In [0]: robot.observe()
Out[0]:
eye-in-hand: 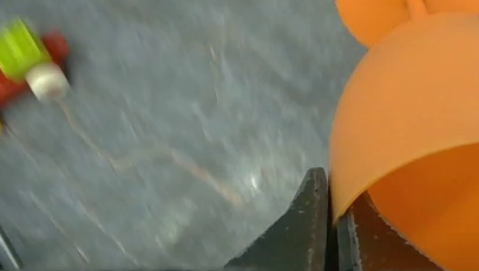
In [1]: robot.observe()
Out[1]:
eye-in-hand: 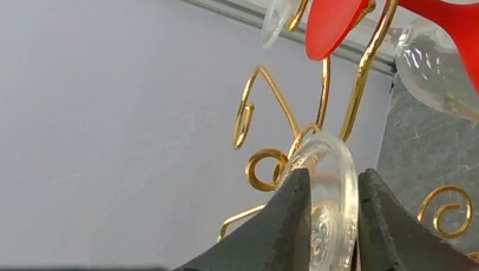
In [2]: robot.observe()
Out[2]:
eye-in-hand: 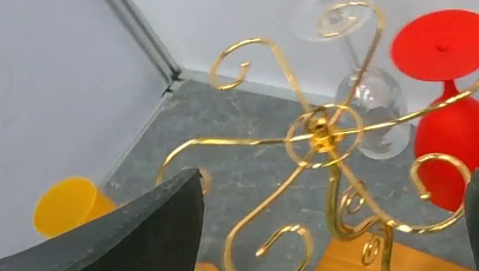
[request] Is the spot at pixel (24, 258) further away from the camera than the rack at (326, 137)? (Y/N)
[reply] N.
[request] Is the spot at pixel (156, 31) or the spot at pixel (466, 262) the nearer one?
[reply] The spot at pixel (466, 262).
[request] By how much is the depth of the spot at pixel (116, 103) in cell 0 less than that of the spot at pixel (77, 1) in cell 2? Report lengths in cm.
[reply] 42.9 cm.
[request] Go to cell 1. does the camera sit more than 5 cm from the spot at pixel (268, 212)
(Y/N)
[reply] Y.
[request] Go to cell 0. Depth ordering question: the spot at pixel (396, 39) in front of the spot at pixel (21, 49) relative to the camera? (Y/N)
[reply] Y.
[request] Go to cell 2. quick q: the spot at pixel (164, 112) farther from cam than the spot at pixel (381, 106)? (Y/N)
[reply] Y.
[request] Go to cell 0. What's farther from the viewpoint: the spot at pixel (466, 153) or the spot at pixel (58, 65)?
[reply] The spot at pixel (58, 65).
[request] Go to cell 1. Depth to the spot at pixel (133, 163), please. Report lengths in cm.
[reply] 83.7 cm.
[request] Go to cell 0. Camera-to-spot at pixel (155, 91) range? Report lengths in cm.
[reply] 45.5 cm.
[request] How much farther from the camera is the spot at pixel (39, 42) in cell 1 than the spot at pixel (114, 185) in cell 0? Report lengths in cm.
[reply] 36.5 cm.
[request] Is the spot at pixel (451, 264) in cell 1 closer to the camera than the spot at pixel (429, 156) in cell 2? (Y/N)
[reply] Y.
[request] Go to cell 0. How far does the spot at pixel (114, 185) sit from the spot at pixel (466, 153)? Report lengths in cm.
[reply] 34.2 cm.
